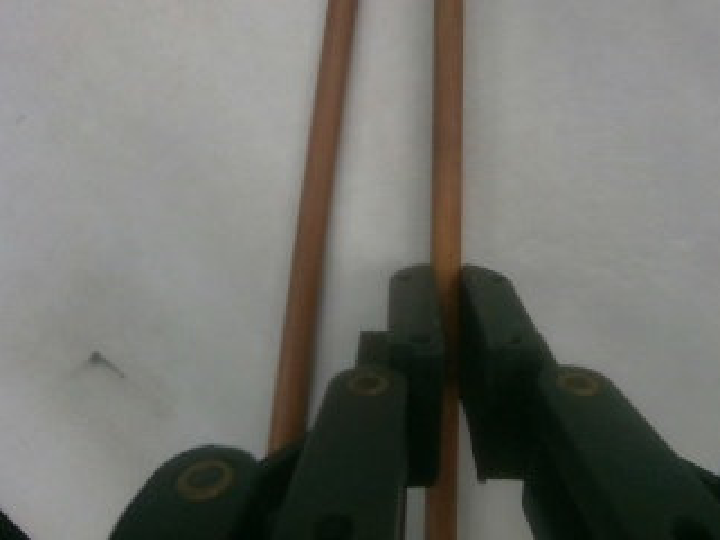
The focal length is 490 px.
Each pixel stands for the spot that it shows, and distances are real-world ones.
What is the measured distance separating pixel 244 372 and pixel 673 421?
107 millimetres

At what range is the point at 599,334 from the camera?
4.50 inches

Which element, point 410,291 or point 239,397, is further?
point 239,397

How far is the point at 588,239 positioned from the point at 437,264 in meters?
0.042

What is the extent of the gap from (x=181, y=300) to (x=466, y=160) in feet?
0.248

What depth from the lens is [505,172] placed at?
0.112m

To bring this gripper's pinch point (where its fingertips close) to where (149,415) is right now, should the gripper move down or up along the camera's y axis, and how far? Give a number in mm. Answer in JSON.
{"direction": "down", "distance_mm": 29}

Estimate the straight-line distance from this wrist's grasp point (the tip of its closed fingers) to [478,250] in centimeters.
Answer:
1.5

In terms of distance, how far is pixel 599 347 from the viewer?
11.5 cm

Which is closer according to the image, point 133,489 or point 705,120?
point 705,120

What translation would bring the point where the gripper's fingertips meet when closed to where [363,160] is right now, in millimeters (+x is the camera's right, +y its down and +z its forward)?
(-18, -32, 4)

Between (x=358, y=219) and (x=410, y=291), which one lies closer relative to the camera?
(x=410, y=291)

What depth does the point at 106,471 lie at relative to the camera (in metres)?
0.127

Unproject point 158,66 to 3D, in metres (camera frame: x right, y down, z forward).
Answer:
(-0.046, -0.047, 0.116)

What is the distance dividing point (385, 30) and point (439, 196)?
0.042 meters

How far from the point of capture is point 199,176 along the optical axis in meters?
0.118

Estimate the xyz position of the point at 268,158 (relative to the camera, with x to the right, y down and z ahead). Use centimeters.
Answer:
(-2.1, -2.6, 11.6)

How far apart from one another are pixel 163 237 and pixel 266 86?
0.043m

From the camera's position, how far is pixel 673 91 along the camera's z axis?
0.107 metres

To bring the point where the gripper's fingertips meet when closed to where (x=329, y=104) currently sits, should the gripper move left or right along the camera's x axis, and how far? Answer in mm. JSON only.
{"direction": "left", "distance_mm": 25}

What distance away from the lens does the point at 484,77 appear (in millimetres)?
110

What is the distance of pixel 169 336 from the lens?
12.2 cm

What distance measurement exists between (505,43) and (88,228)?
106 mm

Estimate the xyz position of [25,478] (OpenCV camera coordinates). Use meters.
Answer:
(-0.083, 0.052, 0.129)

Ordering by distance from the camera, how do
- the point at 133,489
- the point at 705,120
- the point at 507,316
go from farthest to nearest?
the point at 133,489
the point at 705,120
the point at 507,316

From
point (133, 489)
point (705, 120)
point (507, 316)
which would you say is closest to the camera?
point (507, 316)

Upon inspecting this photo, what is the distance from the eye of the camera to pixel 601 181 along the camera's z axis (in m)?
0.111
